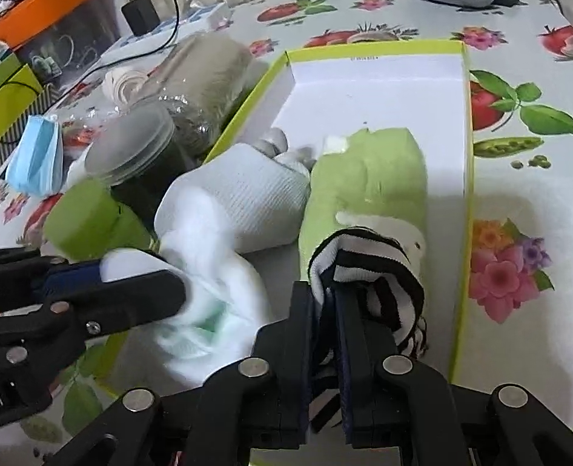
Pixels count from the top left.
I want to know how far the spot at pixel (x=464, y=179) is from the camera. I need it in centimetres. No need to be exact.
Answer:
About 19 cm from the camera.
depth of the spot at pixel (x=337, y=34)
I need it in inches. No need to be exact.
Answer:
14 in from the camera.
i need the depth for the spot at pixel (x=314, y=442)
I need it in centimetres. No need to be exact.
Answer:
Looks like 14 cm.
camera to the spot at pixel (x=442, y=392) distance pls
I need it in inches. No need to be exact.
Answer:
Around 3 in.
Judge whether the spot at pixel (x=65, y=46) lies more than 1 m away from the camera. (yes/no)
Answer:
No
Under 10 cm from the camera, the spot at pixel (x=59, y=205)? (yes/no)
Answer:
No
